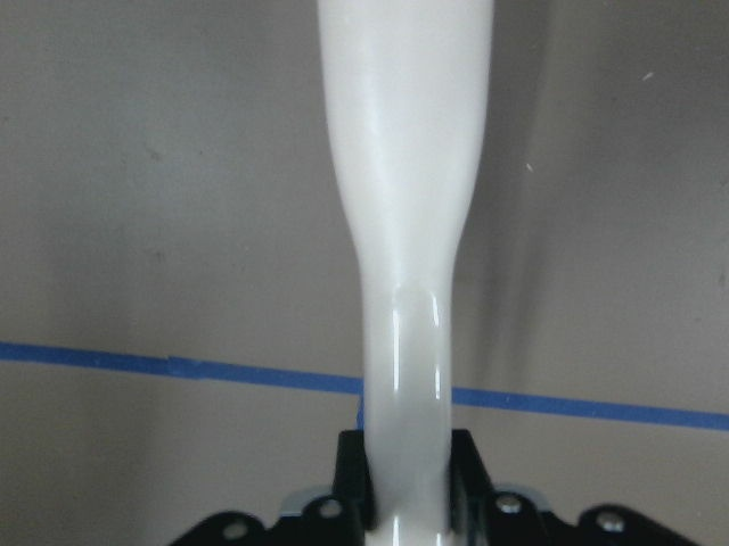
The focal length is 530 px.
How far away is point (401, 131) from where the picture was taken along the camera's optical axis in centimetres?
12.7

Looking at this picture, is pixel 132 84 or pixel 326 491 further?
pixel 132 84

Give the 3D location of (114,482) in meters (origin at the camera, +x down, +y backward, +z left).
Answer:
(0.115, -0.281, 0.138)

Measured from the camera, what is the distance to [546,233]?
243 millimetres

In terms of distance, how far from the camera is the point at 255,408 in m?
0.27

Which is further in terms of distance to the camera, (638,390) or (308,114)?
(638,390)

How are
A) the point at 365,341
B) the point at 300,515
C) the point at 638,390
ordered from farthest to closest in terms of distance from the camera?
the point at 638,390, the point at 365,341, the point at 300,515

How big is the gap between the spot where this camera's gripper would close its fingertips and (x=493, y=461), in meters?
0.14

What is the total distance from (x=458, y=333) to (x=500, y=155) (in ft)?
0.29

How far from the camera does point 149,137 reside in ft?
0.74

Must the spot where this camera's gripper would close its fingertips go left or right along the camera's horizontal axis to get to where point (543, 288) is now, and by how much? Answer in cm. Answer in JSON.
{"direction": "right", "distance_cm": 7.2}

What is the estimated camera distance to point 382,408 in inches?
5.32

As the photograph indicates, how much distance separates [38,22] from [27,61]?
1.7cm

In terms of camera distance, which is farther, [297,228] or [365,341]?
[297,228]

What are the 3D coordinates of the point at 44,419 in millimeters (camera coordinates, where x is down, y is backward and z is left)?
(77, -268, 167)

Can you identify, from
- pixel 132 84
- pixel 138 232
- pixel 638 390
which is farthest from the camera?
pixel 638 390

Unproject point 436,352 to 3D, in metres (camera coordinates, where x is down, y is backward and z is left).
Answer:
(0.021, -0.134, -0.017)

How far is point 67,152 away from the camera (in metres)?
0.23

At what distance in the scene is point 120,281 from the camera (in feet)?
0.81

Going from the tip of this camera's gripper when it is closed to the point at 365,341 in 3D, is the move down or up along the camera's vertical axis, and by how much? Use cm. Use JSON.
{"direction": "up", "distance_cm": 4.1}

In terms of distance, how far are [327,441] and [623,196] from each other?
0.19 metres

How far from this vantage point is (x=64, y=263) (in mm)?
243

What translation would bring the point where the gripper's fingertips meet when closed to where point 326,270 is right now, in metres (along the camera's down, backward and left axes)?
(-0.060, -0.086, 0.032)

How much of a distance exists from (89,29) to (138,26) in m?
0.02

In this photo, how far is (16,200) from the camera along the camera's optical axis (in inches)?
9.18

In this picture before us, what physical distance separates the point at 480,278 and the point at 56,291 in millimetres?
200

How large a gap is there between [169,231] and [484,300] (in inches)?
5.92
